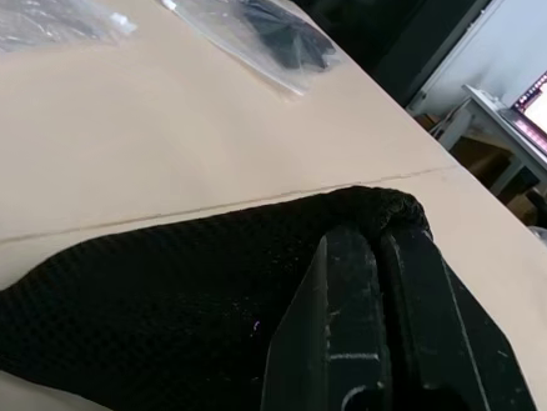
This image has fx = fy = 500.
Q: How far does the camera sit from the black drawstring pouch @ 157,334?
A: The camera is 4.4 inches from the black drawstring pouch @ 157,334.
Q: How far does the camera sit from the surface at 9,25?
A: The camera is 12.8 inches from the surface at 9,25.
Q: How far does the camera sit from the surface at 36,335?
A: The camera is 5.9 inches from the surface at 36,335.
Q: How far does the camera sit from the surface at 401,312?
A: The camera is 2.6 inches from the surface at 401,312.
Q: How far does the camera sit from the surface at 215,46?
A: The camera is 19.5 inches from the surface at 215,46.
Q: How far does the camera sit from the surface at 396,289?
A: The camera is 2.7 inches from the surface at 396,289.
